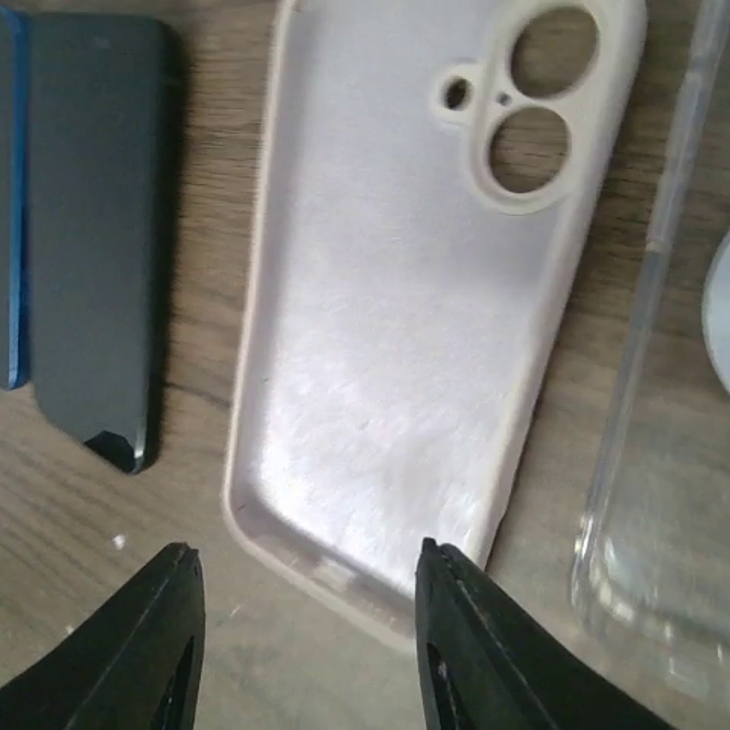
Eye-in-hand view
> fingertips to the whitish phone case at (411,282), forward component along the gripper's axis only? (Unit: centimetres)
6
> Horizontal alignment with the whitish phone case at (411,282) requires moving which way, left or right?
right
